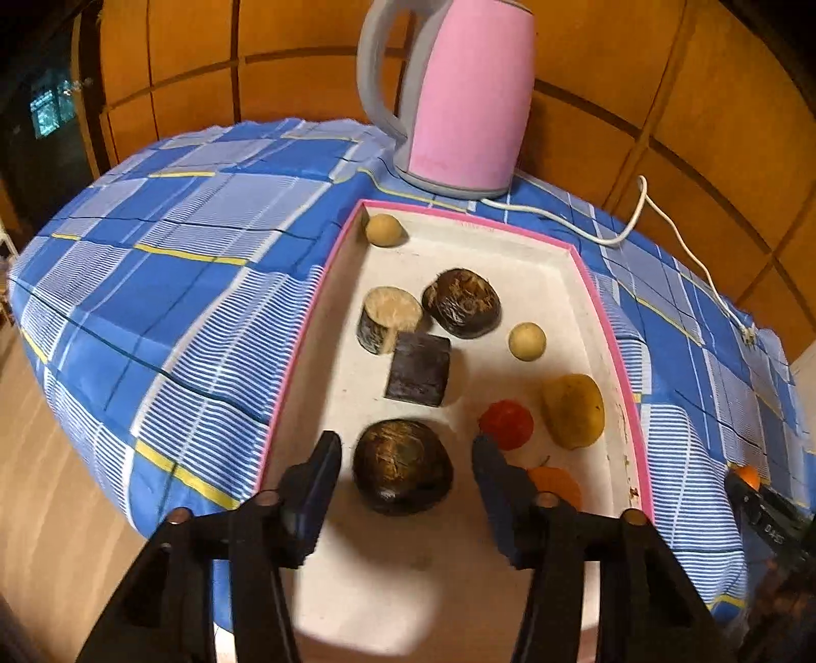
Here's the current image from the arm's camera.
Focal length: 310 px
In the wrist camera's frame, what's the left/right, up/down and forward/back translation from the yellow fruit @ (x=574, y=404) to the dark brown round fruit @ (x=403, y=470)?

left 9.4 cm, then down 2.0 cm, then back 3.3 cm

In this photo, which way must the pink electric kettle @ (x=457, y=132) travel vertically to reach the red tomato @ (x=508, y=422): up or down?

down

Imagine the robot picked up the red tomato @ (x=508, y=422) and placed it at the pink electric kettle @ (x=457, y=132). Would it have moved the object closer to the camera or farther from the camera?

farther

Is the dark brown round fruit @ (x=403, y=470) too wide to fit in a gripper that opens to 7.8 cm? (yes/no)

no

